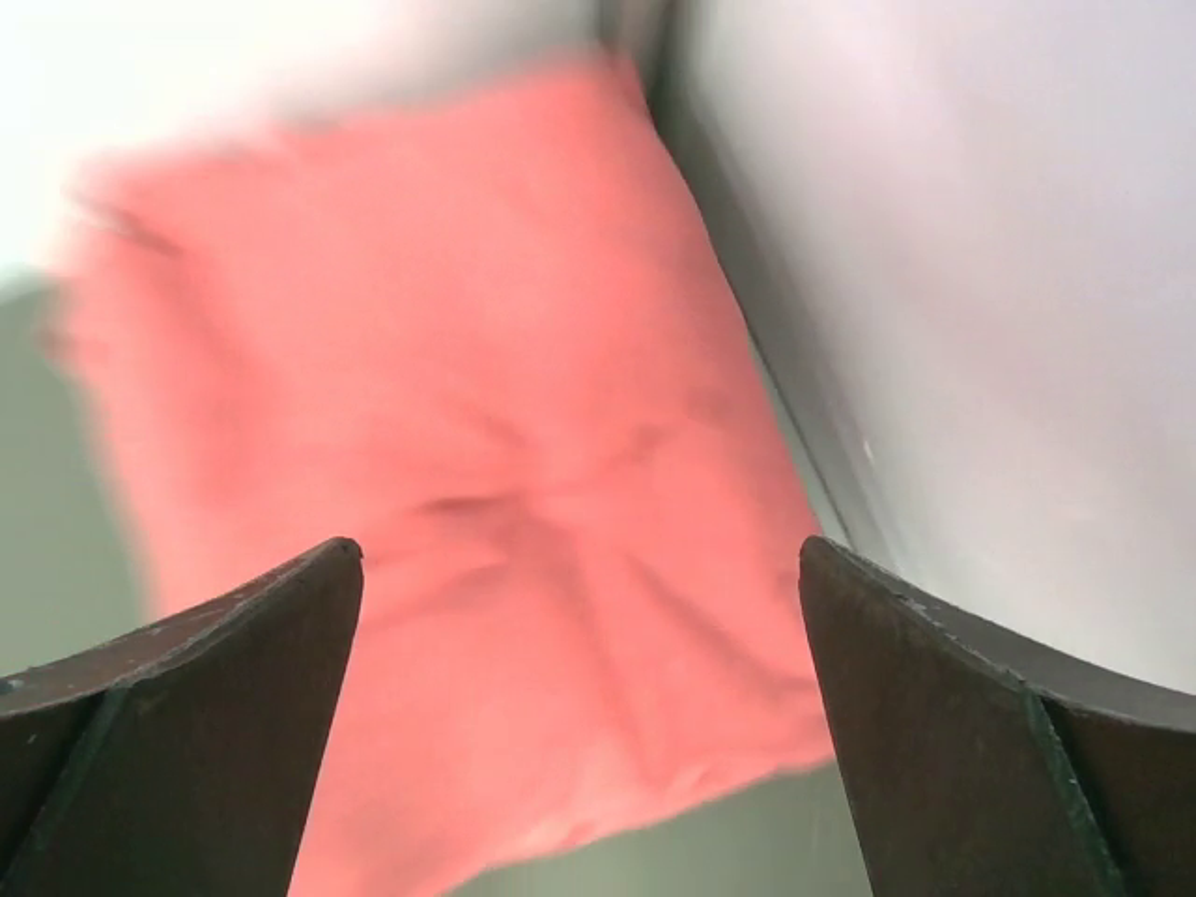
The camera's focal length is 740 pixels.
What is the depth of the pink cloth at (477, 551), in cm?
25.9
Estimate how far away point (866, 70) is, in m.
0.172
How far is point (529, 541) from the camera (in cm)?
25.9
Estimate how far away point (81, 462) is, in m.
0.269
